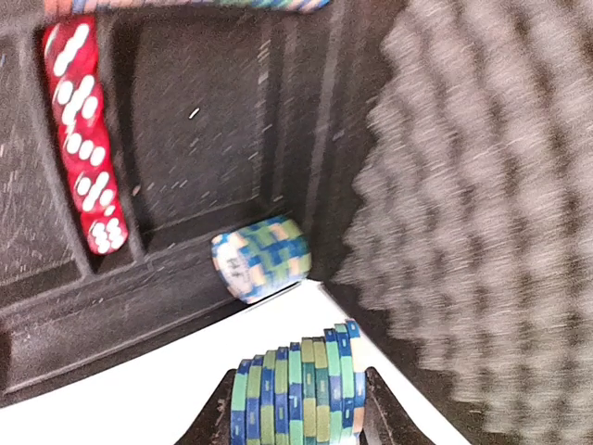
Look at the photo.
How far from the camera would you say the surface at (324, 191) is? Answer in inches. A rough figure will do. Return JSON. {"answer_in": 6}
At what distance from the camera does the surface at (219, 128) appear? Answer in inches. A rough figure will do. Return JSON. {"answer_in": 5}
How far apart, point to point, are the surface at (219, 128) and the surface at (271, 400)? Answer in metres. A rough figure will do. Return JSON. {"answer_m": 0.11}
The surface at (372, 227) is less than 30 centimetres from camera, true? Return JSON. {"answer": true}
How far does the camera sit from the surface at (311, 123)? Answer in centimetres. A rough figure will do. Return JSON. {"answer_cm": 13}
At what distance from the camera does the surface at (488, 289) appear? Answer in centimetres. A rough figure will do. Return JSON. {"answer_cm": 10}
